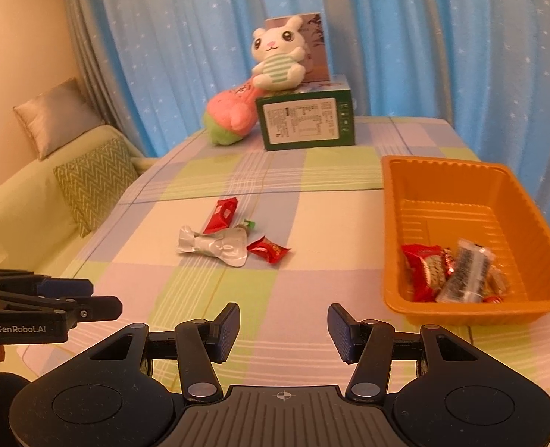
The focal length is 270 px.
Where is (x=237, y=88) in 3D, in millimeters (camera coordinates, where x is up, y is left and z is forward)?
(369, 105, 700)

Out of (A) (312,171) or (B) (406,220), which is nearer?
(B) (406,220)

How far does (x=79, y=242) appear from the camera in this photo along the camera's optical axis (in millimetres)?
1154

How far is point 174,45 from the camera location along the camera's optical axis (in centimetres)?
97.5

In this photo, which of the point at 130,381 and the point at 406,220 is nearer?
the point at 130,381

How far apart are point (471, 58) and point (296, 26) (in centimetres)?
51.6

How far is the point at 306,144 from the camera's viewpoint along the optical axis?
604mm

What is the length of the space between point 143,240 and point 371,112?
0.757m

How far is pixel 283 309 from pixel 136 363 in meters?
0.247

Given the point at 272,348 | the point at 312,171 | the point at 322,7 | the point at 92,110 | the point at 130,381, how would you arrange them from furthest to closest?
the point at 92,110, the point at 322,7, the point at 312,171, the point at 272,348, the point at 130,381

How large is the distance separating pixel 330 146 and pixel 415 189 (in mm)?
255

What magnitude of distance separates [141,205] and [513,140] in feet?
3.380

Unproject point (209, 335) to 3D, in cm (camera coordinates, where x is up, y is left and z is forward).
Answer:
(-3.9, 2.3, 9.1)

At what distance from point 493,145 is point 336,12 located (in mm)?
628

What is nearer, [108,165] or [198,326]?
[198,326]

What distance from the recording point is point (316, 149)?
59.6cm

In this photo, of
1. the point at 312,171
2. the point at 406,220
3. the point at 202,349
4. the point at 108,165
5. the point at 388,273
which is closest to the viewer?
the point at 202,349

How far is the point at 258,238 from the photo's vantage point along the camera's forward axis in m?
0.399

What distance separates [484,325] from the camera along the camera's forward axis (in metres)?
0.214

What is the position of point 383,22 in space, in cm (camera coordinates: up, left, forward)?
(61.6, -31.7, 64.1)

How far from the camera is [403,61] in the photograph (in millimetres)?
703

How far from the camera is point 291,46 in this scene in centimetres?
52.3

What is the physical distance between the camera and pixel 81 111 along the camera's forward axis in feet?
3.996
